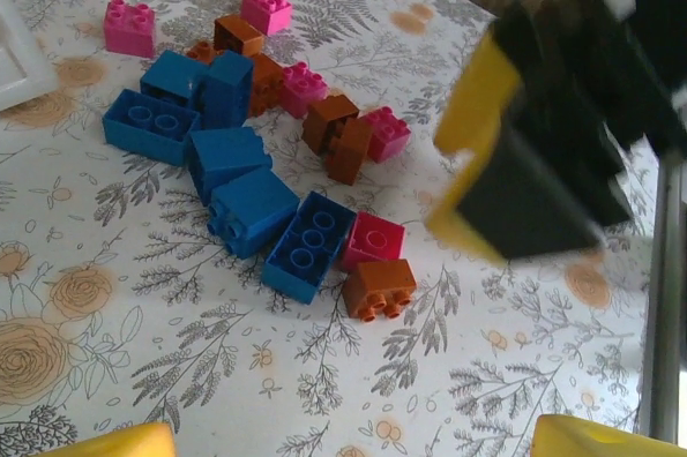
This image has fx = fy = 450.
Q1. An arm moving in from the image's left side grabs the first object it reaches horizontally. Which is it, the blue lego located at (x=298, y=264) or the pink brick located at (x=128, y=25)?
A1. the pink brick

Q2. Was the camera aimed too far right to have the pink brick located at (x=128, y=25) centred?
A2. yes

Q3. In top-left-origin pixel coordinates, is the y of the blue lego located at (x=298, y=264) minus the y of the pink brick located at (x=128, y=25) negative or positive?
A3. positive

